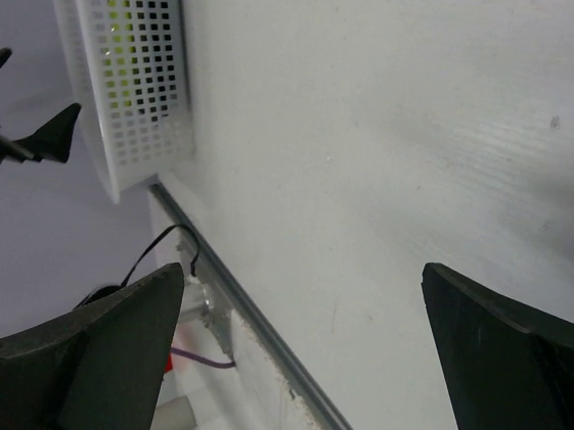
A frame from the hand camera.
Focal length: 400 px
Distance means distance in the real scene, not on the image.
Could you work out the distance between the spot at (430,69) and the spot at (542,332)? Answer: Best guess: 13.8 cm.
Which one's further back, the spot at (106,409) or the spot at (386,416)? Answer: My answer is the spot at (386,416).
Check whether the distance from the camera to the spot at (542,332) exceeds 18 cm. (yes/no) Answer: no
